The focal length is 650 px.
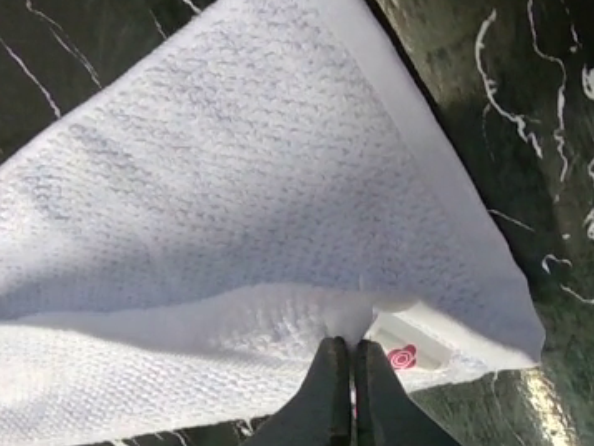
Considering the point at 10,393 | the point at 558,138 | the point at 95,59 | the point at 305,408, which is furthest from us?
the point at 10,393

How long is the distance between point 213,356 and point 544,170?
5.53 inches

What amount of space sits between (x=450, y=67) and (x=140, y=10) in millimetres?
93

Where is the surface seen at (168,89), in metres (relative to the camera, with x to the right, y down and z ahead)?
(-0.039, -0.041, 0.210)

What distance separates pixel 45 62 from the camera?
0.228m

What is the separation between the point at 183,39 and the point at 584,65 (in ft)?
0.369

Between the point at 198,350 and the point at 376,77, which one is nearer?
the point at 376,77

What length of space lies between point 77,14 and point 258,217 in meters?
0.083

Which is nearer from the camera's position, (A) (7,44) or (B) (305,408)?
(B) (305,408)

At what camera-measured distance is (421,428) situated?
8.9cm

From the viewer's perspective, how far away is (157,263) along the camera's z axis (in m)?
0.255

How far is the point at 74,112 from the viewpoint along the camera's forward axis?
234 mm

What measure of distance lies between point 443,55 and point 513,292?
7.5cm

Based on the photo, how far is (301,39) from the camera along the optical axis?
18.1 cm

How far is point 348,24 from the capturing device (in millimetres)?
174

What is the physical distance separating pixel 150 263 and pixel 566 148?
0.523 feet

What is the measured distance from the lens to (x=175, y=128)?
0.217m

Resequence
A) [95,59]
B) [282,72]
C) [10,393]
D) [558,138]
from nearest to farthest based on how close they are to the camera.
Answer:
[558,138], [282,72], [95,59], [10,393]

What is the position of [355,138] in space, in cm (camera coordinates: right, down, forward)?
(1.7, -2.4, 19.1)

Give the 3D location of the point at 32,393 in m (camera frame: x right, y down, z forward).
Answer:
(-0.130, 0.085, 0.330)

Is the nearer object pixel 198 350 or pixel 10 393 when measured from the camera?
pixel 198 350

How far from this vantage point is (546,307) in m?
0.197

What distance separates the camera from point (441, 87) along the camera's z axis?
17.3cm
